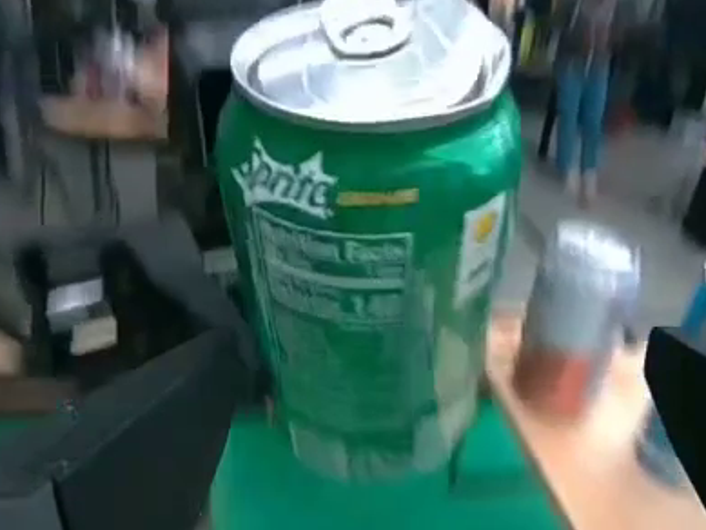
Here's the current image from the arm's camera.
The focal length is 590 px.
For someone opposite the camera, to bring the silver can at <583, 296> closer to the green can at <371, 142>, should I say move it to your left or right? Right
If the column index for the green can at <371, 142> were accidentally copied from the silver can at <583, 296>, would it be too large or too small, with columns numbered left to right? Too large
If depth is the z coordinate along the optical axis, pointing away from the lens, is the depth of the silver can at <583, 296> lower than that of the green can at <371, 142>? No
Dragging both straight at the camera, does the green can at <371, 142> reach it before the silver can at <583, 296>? Yes
